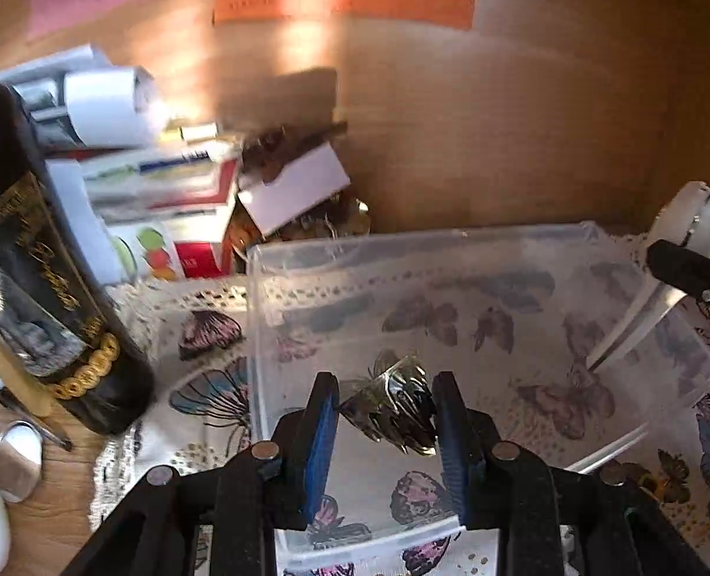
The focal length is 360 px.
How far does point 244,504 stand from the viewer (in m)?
0.058

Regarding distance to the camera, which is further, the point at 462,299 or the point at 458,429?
the point at 462,299

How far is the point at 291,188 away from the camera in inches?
9.12

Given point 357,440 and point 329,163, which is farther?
point 329,163

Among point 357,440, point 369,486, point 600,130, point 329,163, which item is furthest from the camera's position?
point 600,130

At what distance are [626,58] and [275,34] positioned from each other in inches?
14.13

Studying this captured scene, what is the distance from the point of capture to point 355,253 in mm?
225

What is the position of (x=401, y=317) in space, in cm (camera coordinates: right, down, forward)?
(3.4, 2.1, 25.8)

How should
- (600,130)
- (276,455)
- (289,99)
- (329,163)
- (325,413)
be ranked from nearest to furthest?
(276,455) < (325,413) < (329,163) < (289,99) < (600,130)

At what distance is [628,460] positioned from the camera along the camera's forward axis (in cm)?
16.3

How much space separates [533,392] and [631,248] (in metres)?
0.262

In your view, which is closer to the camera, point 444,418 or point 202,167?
point 444,418

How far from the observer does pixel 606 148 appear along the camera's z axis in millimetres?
327

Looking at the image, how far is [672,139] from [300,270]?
1.576ft

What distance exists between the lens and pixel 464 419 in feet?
0.282

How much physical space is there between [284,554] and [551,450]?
6.64 inches

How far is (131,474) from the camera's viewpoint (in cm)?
16.0

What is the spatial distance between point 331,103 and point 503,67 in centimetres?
15.8

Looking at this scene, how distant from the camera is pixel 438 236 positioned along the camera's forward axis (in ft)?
0.703

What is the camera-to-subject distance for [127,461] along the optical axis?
0.164 meters

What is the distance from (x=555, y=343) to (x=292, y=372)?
0.193 meters

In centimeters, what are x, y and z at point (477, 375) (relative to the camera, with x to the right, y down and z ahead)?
(7.9, 5.8, 22.0)

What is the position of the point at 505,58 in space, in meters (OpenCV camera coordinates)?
(0.129, -0.208, 0.253)
